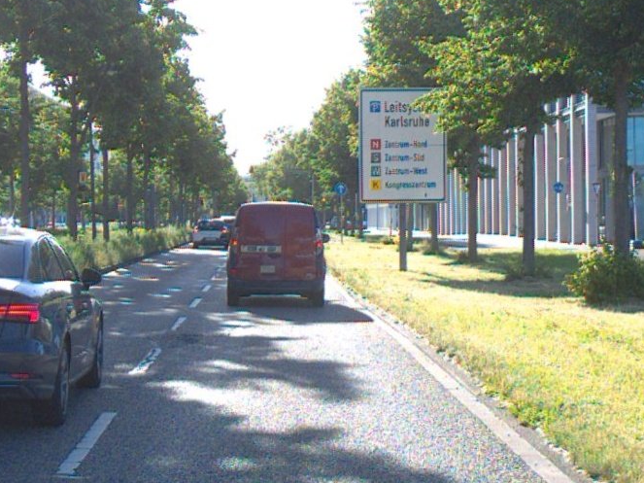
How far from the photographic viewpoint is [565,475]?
367 inches

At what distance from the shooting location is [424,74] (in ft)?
148

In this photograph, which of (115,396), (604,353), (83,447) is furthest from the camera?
(604,353)

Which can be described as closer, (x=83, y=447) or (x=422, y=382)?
(x=83, y=447)

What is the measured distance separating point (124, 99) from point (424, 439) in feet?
150

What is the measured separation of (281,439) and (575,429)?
197cm

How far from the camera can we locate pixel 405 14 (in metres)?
47.6

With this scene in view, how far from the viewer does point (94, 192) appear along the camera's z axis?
52704 millimetres

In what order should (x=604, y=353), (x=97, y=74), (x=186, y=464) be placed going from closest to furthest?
(x=186, y=464) < (x=604, y=353) < (x=97, y=74)

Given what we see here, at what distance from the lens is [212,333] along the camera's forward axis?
66.6 feet

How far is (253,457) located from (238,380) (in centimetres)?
464

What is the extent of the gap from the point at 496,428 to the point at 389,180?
31716 mm

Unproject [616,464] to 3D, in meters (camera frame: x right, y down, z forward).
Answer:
(1.69, 1.22, 9.09)

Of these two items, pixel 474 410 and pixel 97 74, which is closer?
pixel 474 410

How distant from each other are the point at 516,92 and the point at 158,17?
46.7 ft

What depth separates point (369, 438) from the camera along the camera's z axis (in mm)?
10775

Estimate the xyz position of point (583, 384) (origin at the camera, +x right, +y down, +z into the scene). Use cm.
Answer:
(215, 112, 1299)

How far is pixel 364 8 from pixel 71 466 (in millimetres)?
39331

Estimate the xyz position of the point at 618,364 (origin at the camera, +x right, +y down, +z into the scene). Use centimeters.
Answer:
(283, 113, 1509)

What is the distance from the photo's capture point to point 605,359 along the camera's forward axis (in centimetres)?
1555

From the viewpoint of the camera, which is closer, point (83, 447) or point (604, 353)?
point (83, 447)

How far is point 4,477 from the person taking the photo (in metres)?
9.16

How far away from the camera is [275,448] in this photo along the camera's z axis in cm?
1040
